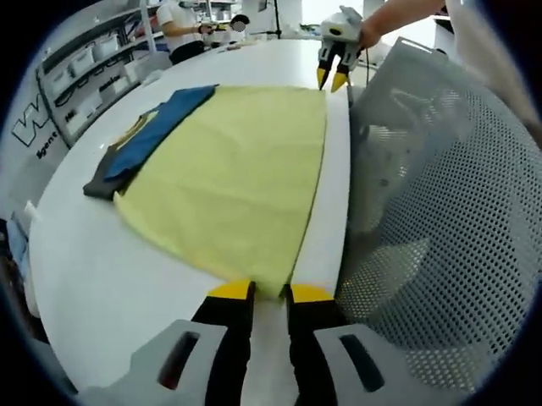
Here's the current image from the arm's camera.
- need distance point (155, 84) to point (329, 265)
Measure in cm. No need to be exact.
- ~98 centimeters
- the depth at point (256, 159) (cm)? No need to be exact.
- ~20 centimeters
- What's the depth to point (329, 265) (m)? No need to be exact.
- ~0.13 meters
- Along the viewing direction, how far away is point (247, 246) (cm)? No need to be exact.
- ~14 centimeters
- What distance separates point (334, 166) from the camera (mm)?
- ~193 millimeters
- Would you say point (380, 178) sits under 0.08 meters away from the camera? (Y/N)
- N
